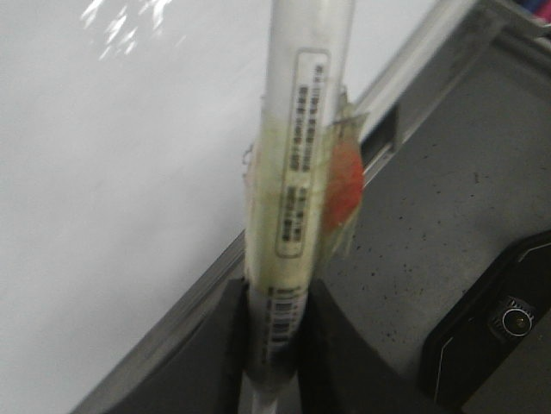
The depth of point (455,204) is 40.3 inches.
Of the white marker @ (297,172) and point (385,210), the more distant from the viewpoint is point (385,210).
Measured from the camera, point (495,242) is 38.9 inches away.
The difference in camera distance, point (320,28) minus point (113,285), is -6.0 inches.
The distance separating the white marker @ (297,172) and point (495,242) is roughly 41.0 inches.
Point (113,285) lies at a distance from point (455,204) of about 37.5 inches.
